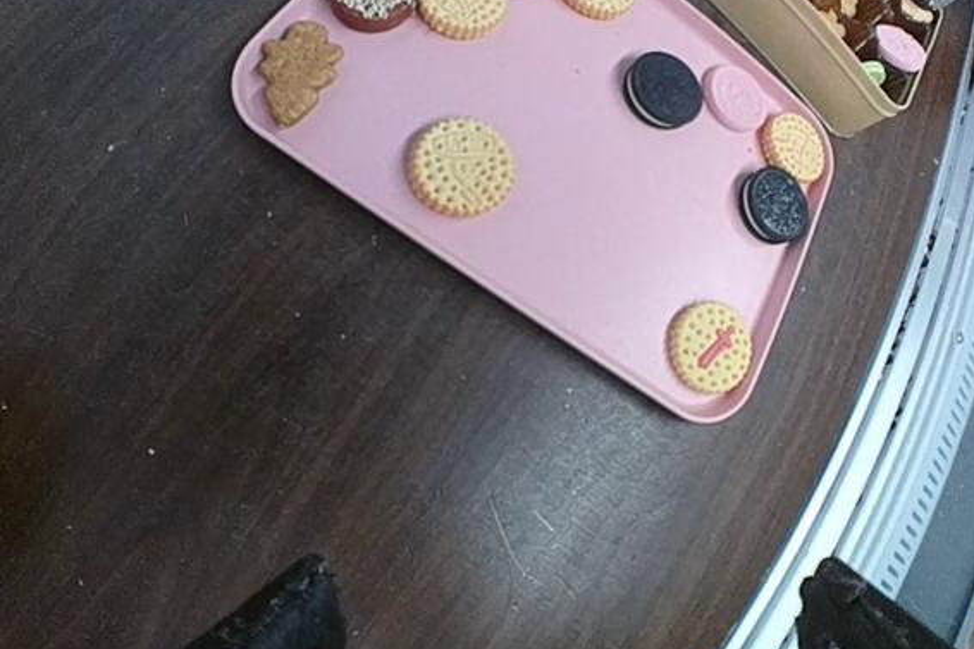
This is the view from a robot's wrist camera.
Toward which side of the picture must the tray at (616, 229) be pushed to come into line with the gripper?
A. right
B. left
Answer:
B
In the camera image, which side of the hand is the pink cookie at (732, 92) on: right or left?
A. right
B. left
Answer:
A
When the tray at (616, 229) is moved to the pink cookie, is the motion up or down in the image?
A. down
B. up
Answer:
B
